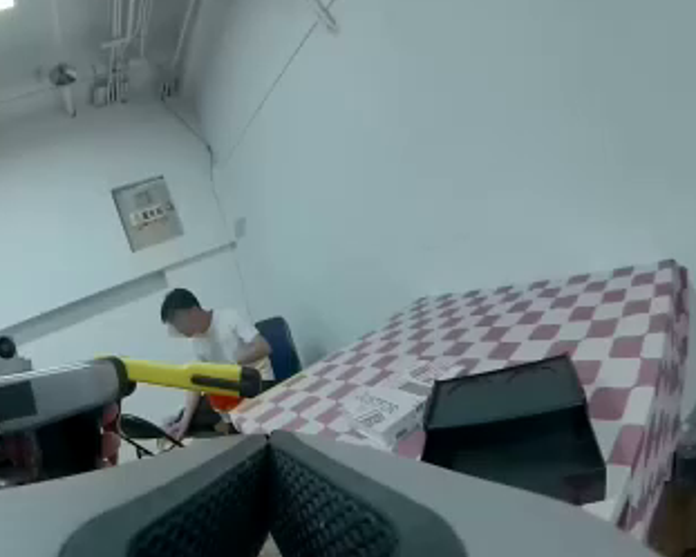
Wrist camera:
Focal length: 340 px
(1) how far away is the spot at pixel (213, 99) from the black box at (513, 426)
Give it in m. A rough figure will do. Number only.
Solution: 2.8
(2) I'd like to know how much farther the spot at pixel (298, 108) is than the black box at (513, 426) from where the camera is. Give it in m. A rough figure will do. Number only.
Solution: 1.2
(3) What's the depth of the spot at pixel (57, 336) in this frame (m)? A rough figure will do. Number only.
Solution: 1.9
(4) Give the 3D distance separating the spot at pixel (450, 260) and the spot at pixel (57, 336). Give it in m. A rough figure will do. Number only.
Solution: 2.6
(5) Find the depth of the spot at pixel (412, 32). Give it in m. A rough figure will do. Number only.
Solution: 1.1
